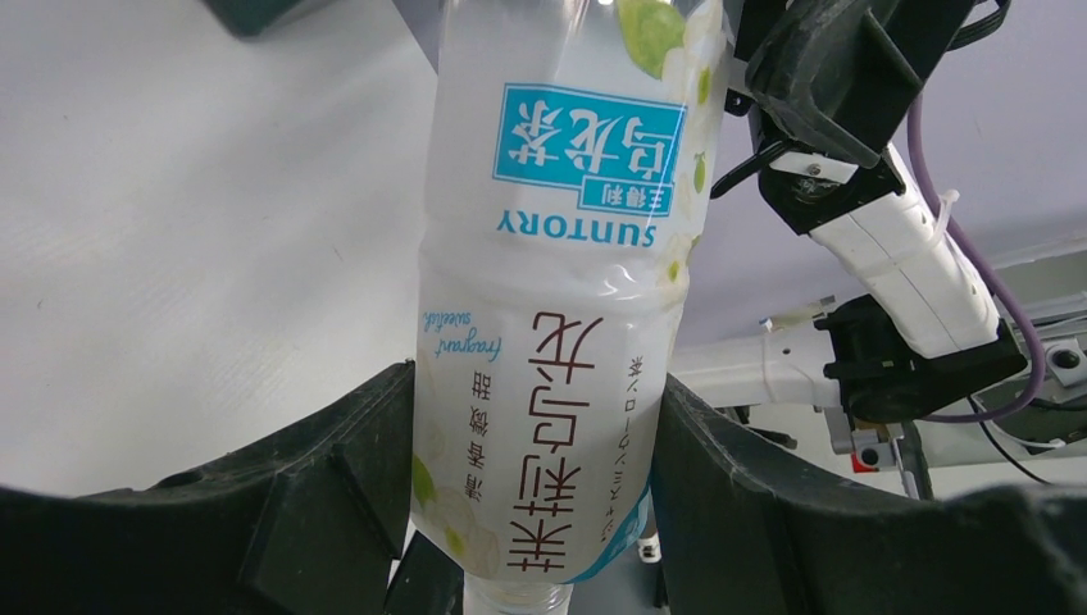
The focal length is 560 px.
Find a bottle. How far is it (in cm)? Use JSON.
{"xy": [578, 105], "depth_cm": 9.1}
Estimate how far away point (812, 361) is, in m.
0.472
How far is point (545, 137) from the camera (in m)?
0.093
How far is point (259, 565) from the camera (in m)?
0.062
